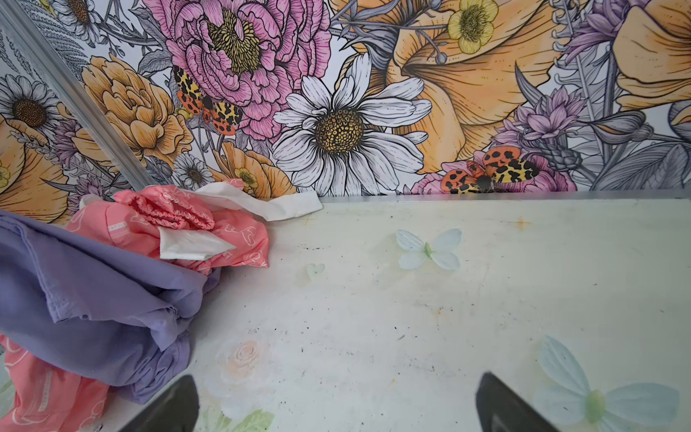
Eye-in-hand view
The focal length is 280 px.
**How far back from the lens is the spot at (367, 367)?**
~0.34 m

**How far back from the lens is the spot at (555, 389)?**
~0.28 m

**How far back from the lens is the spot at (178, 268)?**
~0.37 m

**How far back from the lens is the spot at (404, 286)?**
~0.41 m

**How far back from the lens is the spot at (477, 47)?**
~0.40 m

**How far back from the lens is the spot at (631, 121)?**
~0.40 m

